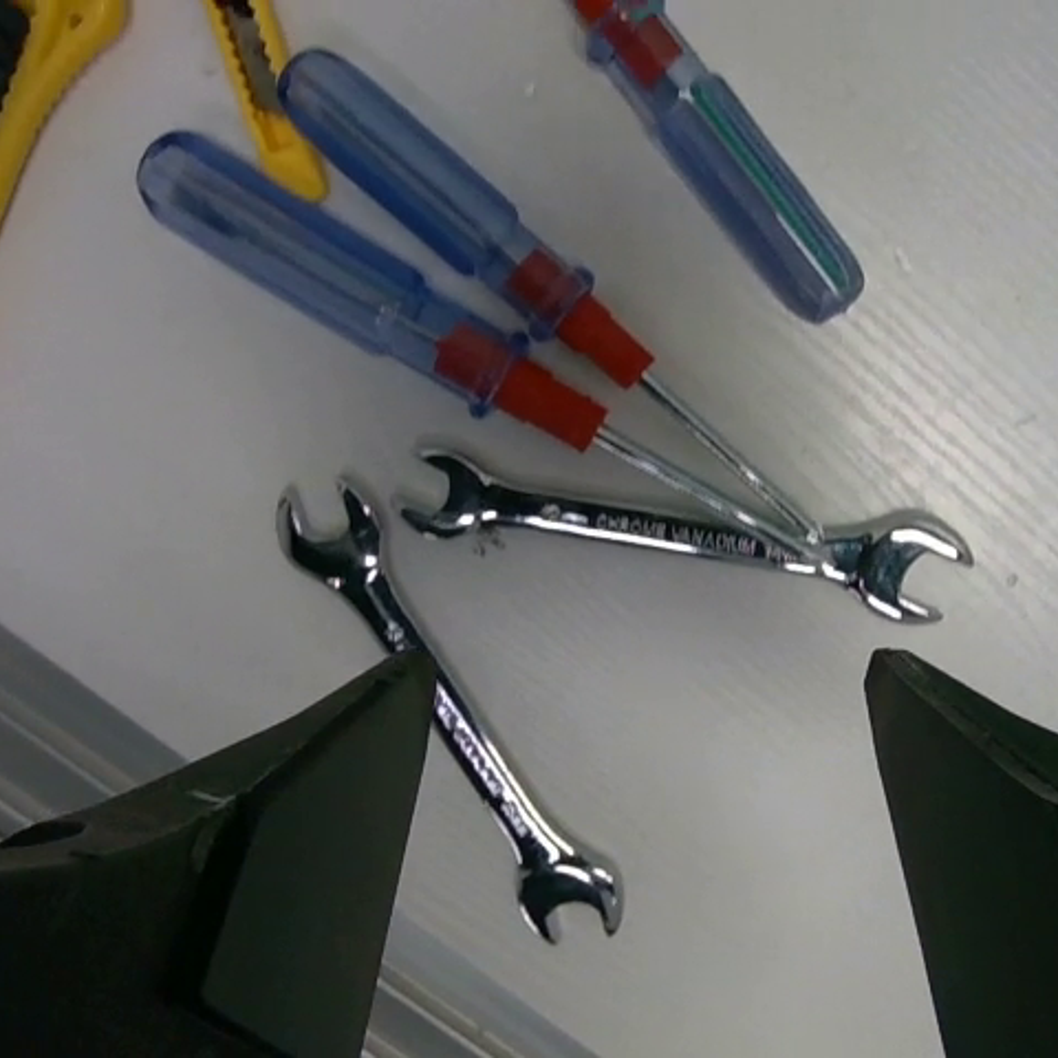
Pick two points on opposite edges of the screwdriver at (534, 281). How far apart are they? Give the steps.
Real span ≈ 16.5 cm
Edges: (287, 64), (818, 529)
Span in the image = √((818 - 287)² + (529 - 64)²) = 706 px
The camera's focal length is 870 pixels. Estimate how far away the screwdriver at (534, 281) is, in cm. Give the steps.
Depth = focal length · real span / span in the image = 870 · 16.5 / 706 = 20.3 cm
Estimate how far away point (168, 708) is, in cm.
25.0
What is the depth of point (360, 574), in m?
0.23
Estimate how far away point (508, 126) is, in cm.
20.3
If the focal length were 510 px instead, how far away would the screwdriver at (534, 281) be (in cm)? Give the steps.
Depth = focal length · real span / span in the image = 510 · 16.5 / 706 = 11.9 cm
